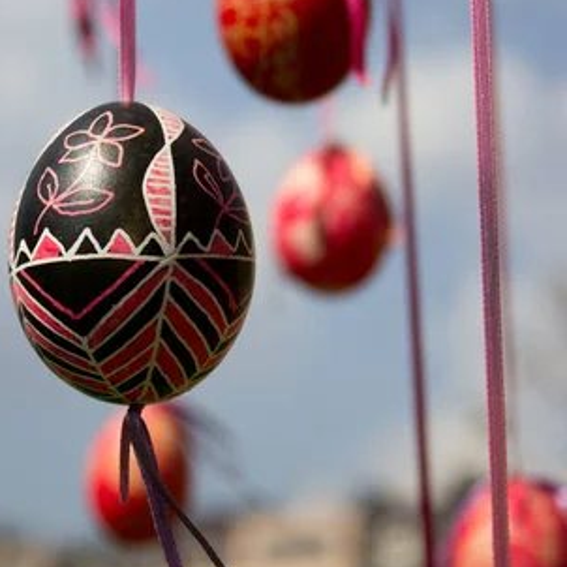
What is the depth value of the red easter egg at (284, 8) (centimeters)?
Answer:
It's 80.0 cm away.
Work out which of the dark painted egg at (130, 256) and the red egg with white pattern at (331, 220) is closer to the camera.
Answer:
The dark painted egg, by the look of it.
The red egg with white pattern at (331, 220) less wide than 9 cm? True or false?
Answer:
True
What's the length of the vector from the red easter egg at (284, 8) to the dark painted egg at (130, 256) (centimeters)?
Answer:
roughly 20.7 cm
